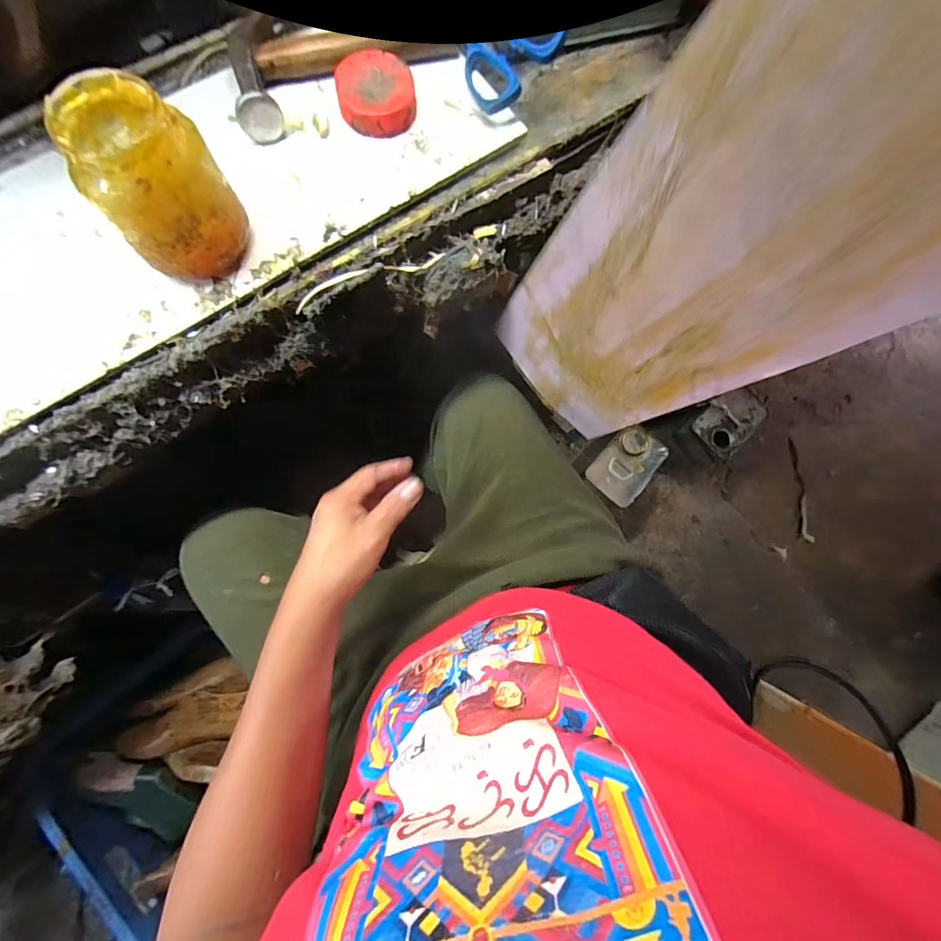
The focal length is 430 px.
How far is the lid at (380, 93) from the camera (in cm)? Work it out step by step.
Opposite edges: (375, 49), (375, 138)
True size ≈ 7.7 cm
Size in the image = 138 − 49 = 89 px
Depth = focal length × true size / size in the image = 430 × 7.7 / 89 = 37.2 cm
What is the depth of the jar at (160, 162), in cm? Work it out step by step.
Opposite edges: (63, 81), (239, 267)
True size ≈ 17.2 cm
Size in the image = √((239 − 63)² + (267 − 81)²) = 256 px
Depth = focal length × true size / size in the image = 430 × 17.2 / 256 = 28.9 cm
